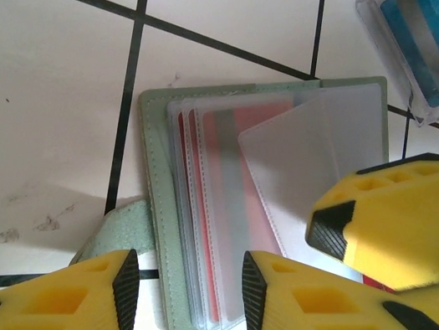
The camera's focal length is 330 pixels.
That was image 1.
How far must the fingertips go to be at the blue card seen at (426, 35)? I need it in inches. approx. 7.7 inches
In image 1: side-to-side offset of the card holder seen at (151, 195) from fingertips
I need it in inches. left by 0.6 inches
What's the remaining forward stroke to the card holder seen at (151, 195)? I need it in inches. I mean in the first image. approx. 1.6 inches
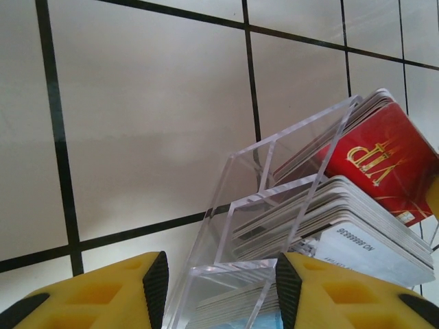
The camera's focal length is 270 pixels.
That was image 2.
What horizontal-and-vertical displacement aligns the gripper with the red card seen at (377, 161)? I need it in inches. right by 2.4 inches / up by 1.0 inches
